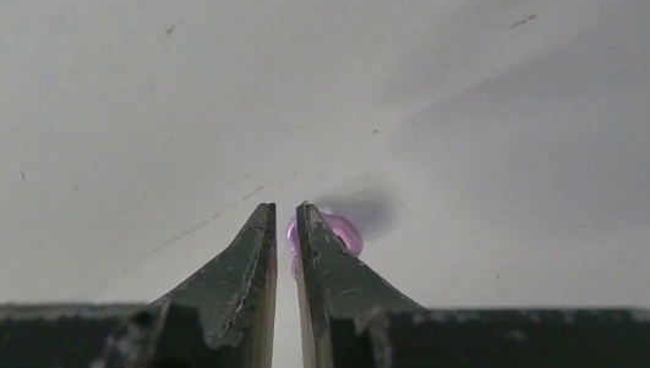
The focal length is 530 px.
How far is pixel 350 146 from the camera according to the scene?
0.197m

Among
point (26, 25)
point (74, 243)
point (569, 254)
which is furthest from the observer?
point (569, 254)

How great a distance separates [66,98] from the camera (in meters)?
0.178

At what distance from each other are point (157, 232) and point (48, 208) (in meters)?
0.041

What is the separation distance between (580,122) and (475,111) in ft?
0.140

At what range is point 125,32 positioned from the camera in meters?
0.174

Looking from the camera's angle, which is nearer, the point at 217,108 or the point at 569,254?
the point at 217,108

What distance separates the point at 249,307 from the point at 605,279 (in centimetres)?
19.8

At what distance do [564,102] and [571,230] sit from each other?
53 mm

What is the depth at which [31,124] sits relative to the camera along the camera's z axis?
0.179 m

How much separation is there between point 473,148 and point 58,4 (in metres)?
0.158

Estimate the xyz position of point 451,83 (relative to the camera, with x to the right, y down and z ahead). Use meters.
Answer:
(0.046, -0.037, 0.196)

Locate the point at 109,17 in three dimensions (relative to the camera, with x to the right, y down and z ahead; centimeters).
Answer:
(-7.4, -5.7, 17.2)

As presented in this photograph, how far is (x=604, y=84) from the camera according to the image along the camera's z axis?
204 mm

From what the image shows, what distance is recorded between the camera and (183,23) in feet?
0.578

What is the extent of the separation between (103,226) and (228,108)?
65mm

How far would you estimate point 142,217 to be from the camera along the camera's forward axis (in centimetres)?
19.4

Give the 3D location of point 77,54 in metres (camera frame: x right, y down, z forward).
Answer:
(-0.086, -0.045, 0.174)

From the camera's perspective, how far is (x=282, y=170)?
196mm

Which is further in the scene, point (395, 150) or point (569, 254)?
point (569, 254)

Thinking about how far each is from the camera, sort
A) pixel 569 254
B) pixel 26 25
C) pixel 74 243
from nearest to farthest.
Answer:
pixel 26 25 < pixel 74 243 < pixel 569 254

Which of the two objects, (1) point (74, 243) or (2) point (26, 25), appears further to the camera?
(1) point (74, 243)

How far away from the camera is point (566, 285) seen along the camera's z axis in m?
0.227
